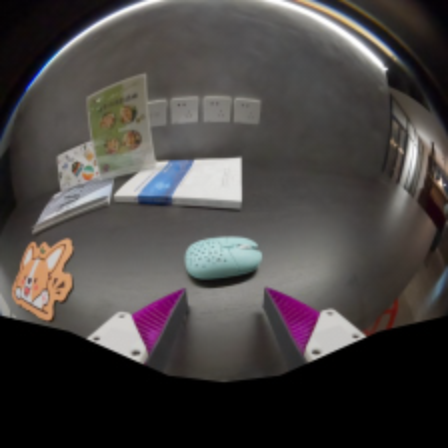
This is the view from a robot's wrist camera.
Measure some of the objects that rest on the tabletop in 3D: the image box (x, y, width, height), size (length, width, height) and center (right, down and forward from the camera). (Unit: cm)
- light blue computer mouse: [184, 236, 78, 44], [10.0, 5.1, 3.2], [-0.1, 4.7, 23.0] cm

